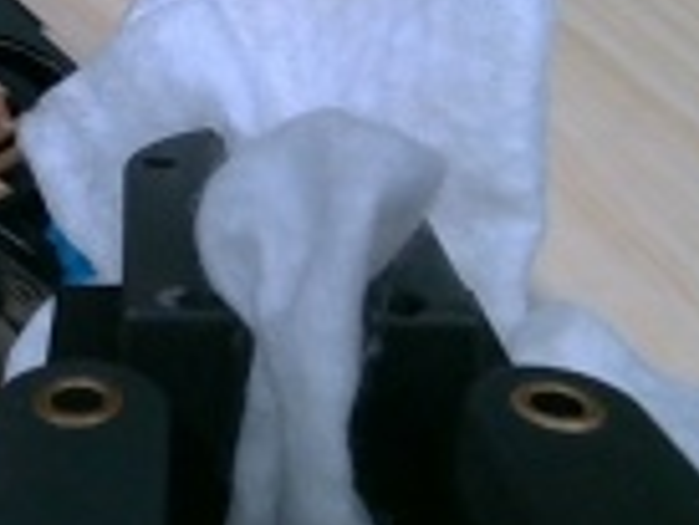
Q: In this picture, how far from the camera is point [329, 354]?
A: The depth is 7.9 cm.
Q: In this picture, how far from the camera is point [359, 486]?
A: The depth is 8.0 cm.
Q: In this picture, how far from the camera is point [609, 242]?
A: The depth is 20.9 cm.
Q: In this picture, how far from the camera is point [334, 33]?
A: The depth is 9.0 cm.
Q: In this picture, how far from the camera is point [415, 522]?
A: The depth is 8.1 cm.
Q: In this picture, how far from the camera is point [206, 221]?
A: The depth is 8.1 cm.
